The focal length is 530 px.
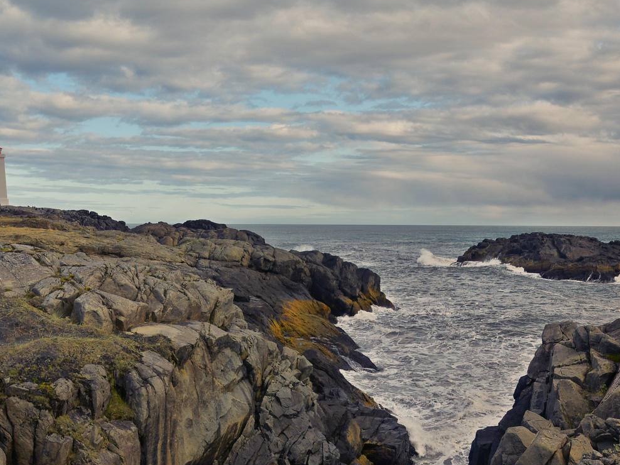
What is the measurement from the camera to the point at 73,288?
795 inches

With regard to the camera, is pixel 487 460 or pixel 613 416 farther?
pixel 487 460

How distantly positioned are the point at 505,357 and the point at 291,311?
16.0 meters

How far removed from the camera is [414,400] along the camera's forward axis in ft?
100

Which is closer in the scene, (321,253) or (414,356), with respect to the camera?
(414,356)

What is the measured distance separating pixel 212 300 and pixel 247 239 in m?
55.9

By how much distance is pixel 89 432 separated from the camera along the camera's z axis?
1288 centimetres

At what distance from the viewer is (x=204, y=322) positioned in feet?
67.0

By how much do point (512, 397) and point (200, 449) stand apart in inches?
832

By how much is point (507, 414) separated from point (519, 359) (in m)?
17.1

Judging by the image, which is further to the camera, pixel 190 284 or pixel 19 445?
pixel 190 284

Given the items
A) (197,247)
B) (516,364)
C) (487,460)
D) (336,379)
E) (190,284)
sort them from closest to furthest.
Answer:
(487,460) → (190,284) → (336,379) → (516,364) → (197,247)

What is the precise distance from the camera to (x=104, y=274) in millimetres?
21765

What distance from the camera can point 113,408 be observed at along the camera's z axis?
13.9m

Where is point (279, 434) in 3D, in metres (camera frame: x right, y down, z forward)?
(-1.08, 7.23, 19.12)

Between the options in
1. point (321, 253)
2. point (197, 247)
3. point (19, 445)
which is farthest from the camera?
point (321, 253)

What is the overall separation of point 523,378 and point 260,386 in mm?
11866

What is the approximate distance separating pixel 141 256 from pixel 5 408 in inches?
1048

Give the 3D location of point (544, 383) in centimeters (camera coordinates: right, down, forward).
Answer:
(879, 566, 1987)

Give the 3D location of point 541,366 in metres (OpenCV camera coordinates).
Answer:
(9.67, 5.62, 22.21)

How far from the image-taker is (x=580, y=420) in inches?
656

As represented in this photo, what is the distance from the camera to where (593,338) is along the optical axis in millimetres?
19677

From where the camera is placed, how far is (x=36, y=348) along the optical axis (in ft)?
47.4
